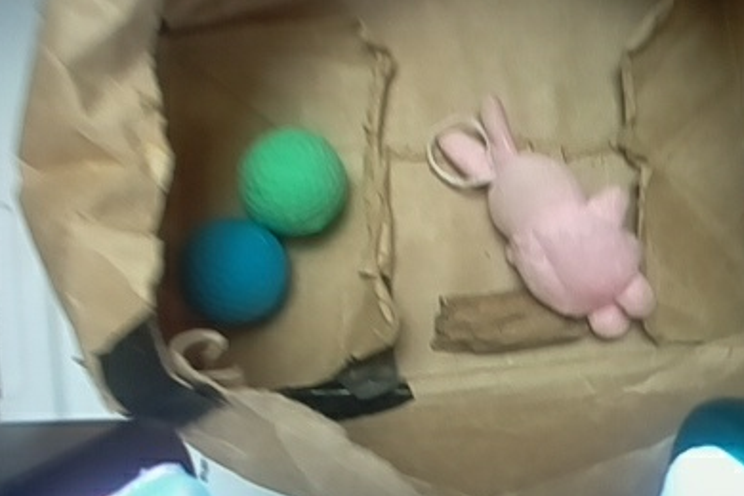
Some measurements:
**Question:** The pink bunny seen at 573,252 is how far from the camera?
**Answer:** 227mm

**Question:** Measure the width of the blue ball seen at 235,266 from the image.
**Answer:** 38mm

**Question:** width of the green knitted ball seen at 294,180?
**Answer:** 39mm

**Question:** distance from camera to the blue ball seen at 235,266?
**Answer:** 227mm

